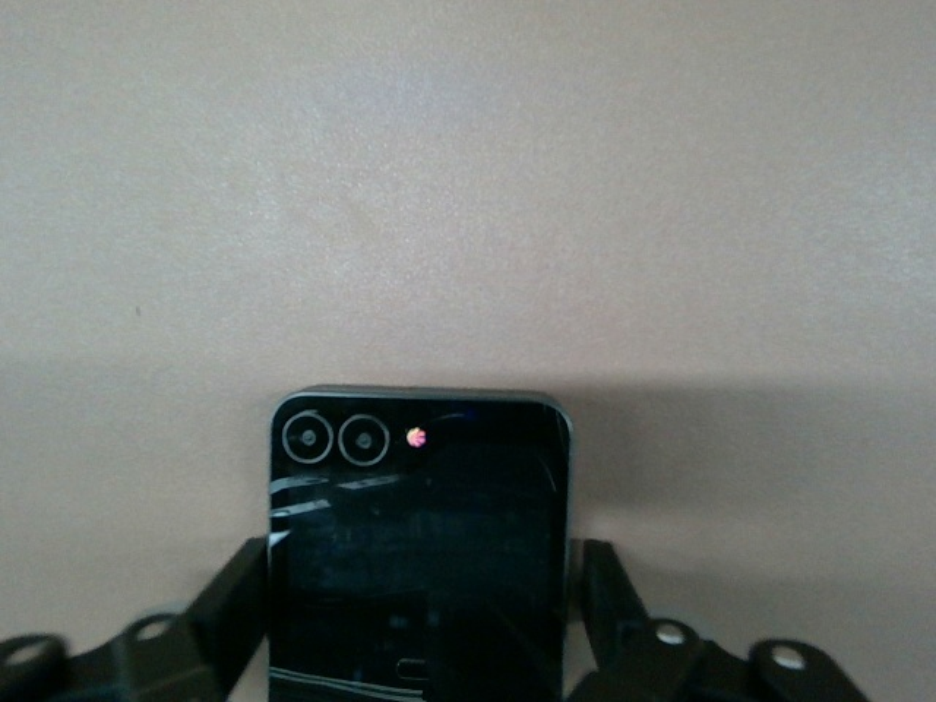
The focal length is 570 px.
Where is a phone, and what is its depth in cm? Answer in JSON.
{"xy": [420, 500], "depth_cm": 13.0}
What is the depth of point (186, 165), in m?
0.15
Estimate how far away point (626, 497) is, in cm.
14.5
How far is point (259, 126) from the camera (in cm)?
14.4
